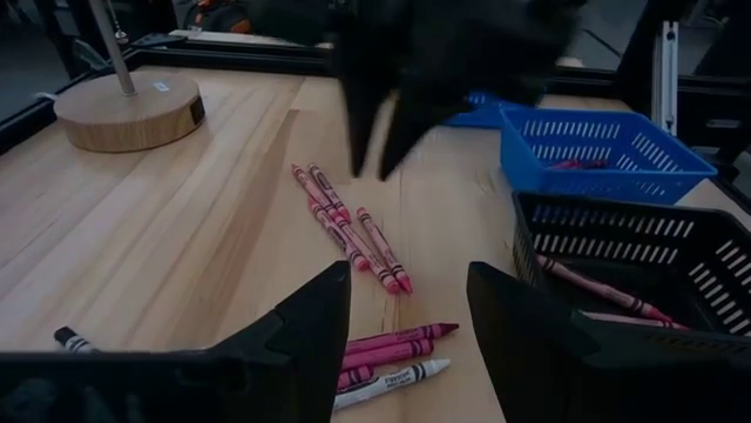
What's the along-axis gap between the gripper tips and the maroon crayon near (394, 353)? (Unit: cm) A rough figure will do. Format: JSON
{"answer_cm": 8}
